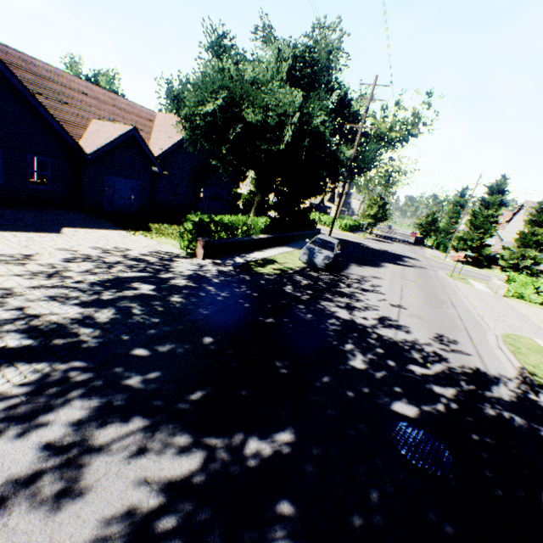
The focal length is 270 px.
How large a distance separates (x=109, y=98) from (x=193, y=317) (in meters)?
21.3

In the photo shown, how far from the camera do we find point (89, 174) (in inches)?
609

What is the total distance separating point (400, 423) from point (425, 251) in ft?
151

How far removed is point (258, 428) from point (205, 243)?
898 cm

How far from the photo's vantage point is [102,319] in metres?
6.12

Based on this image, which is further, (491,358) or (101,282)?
(491,358)

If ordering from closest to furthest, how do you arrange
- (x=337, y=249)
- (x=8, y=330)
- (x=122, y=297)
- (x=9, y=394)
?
(x=9, y=394) < (x=8, y=330) < (x=122, y=297) < (x=337, y=249)

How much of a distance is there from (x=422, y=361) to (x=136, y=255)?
10706 millimetres

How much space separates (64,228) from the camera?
11984 millimetres

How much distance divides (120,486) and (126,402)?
129 cm

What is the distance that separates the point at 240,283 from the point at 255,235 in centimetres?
769

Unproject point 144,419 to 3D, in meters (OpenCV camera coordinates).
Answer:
(-1.90, 2.22, 4.07)

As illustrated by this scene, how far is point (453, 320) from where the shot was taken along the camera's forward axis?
12.4m

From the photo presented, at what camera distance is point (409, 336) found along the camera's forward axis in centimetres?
945

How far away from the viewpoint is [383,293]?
13.9 meters

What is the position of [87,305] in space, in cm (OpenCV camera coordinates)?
(-444, 81, 656)

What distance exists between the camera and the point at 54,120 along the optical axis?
1366cm

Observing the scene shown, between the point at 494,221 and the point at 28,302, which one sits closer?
the point at 28,302

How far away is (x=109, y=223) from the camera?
14.6 m

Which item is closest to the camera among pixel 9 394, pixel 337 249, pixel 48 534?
pixel 48 534

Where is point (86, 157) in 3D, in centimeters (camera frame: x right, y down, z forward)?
(-975, -600, 1427)

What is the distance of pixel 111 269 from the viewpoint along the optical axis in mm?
9023
